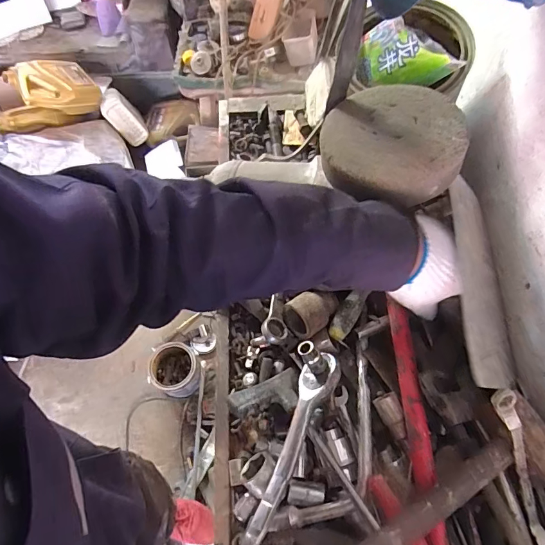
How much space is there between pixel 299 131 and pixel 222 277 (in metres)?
0.40

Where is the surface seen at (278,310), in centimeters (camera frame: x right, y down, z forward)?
(0.8, 4.8, 51.1)

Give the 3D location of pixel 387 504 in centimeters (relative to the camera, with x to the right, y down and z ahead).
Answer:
(11.1, 22.4, 38.9)

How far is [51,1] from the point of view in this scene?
1.91m

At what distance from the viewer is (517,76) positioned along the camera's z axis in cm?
46.4

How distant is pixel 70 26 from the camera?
1936 millimetres

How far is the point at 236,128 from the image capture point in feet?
2.30

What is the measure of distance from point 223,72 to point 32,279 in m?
1.36

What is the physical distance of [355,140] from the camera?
40.4 centimetres

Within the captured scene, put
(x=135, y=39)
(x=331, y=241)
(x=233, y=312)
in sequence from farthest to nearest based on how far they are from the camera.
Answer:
(x=135, y=39)
(x=233, y=312)
(x=331, y=241)

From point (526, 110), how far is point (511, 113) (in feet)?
0.09

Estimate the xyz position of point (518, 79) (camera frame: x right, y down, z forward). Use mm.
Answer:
(280, -219, 463)

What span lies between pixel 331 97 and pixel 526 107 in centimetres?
21.4

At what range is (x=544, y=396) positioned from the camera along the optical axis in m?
0.43

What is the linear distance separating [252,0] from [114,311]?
1.62 m

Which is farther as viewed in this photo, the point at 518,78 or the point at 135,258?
the point at 518,78

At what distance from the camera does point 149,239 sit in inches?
11.78

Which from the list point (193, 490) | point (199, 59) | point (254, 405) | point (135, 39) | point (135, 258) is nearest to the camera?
point (135, 258)

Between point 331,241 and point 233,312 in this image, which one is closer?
point 331,241

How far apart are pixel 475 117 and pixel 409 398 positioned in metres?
0.38

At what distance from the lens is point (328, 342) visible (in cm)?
49.1

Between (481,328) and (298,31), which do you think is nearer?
(481,328)

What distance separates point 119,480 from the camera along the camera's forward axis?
16.00 inches
